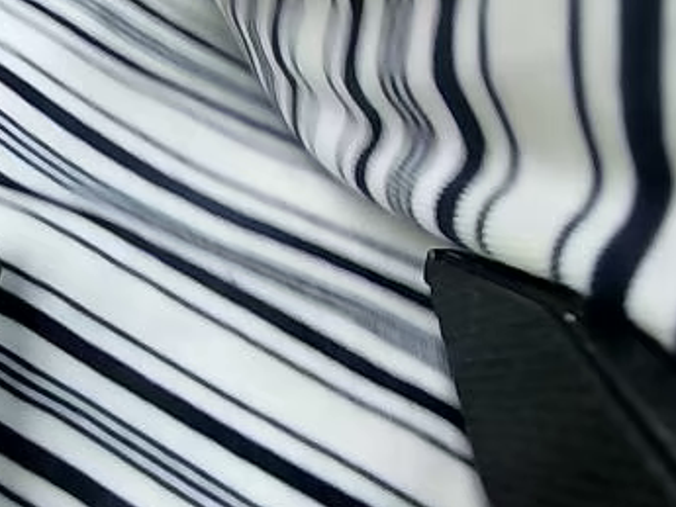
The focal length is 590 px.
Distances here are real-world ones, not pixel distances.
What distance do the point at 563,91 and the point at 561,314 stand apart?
26 mm

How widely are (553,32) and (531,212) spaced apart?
2.3 cm

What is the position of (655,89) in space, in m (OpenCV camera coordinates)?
(0.032, -0.017, 0.068)

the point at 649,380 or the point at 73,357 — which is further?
the point at 73,357

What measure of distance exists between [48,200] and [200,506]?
0.205 ft

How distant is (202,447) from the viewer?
0.090m

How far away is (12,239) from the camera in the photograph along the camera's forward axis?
0.101m

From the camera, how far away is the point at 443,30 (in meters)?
0.082

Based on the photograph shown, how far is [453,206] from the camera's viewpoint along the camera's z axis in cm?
9.0

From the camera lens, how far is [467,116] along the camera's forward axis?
3.36 inches

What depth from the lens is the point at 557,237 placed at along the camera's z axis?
0.267 ft

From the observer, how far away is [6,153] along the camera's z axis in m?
0.110

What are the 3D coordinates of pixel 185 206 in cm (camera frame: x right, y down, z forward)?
(-2.9, -0.9, 11.0)

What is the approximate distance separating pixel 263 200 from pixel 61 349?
0.045 meters

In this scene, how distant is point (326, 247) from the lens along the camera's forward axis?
0.359 feet

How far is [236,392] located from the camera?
0.310 ft

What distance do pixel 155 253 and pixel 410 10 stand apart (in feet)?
0.190

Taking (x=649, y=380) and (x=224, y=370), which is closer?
(x=649, y=380)

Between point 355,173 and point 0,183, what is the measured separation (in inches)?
2.71

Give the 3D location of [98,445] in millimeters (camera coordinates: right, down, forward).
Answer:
(-36, 30, 87)
